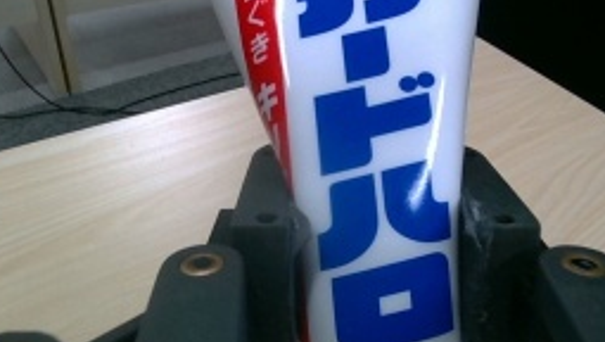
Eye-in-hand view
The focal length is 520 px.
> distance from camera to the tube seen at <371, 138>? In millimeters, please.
It's about 80 mm away.
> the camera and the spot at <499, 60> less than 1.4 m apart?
yes
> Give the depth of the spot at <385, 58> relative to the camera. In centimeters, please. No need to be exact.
Maybe 8 cm.
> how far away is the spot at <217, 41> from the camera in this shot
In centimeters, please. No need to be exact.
That's 185 cm.
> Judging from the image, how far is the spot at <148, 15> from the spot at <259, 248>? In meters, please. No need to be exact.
It comes to 1.73 m.
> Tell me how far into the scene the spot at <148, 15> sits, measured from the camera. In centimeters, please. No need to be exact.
It's roughly 165 cm from the lens.
